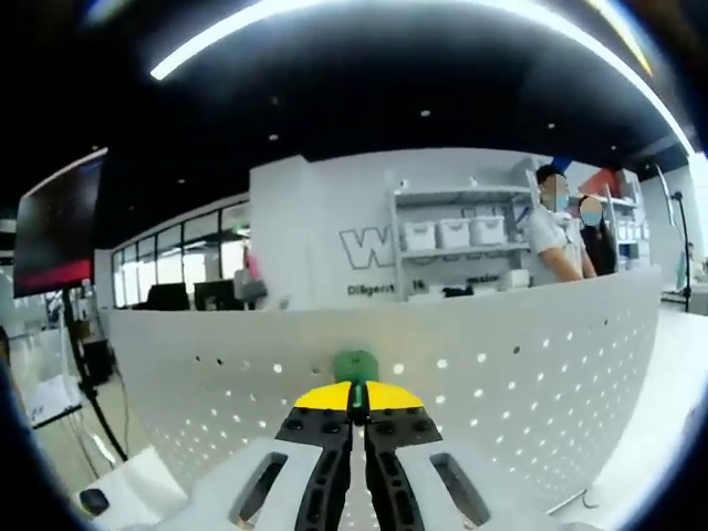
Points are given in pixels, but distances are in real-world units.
Euclidean distance pixel x=475, y=201 to pixel x=379, y=194 ... 1.09 m
estimated 3D distance, pixel x=259, y=210 to pixel x=488, y=173 ... 2.87 m
distance from pixel x=243, y=235 to pixel x=360, y=278 ... 2.07 m
